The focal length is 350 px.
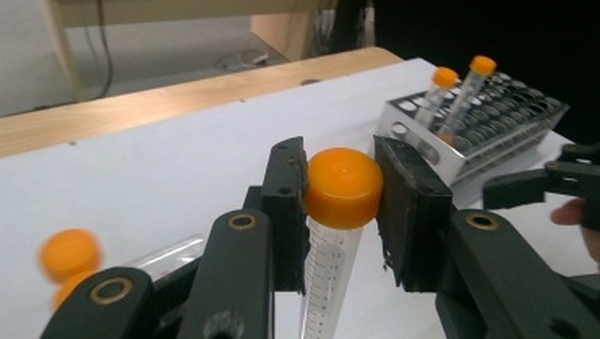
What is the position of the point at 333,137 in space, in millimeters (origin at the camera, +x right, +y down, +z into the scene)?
(41, -40, 437)

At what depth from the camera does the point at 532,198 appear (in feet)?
0.754

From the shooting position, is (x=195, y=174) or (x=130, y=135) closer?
(x=195, y=174)

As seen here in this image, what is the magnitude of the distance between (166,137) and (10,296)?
0.645ft

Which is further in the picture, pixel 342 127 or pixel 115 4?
pixel 115 4

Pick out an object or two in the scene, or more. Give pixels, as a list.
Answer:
- clear graduated tube (344, 187)

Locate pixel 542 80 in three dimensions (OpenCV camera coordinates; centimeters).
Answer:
(70.8, -26.1, 101.0)

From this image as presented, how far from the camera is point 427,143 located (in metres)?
0.353

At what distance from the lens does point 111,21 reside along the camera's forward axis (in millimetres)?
1327

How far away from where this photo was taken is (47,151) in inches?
13.43

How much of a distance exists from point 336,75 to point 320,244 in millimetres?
535

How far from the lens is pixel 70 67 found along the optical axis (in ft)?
4.628

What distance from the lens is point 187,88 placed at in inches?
19.69

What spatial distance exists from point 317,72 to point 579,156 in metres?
0.434

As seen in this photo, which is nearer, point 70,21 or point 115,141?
point 115,141

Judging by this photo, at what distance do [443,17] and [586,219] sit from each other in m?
1.199

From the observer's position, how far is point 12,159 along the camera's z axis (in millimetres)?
327

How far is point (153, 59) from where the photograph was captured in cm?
188.1
